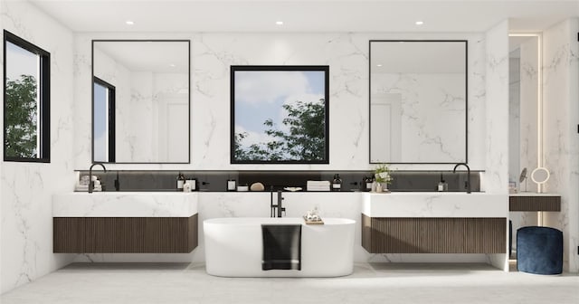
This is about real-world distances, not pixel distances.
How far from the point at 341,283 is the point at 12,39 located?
3772 mm

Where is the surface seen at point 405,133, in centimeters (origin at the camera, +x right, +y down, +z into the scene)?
(136, -22, 635)

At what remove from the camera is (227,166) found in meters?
6.36

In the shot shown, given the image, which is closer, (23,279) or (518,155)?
(23,279)

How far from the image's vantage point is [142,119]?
20.8 feet

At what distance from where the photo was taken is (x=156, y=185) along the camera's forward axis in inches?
253

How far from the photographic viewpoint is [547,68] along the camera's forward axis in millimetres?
6164

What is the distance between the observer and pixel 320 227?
5367 mm

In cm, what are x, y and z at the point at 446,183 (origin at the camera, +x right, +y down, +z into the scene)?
(186, 37, 643)

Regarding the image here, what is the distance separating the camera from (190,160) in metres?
6.35

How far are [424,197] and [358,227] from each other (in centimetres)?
91

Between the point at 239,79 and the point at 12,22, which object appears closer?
the point at 12,22

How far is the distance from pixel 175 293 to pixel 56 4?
301 centimetres

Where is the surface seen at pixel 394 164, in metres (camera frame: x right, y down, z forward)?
(1.23, 0.14, 6.37)

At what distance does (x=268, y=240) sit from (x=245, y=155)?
1.35m

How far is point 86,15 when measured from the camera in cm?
570

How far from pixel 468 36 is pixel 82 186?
482 centimetres

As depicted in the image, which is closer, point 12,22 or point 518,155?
point 12,22

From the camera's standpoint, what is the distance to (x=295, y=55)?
6.39 meters

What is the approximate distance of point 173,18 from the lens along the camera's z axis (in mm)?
5805

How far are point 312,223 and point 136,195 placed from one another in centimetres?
188
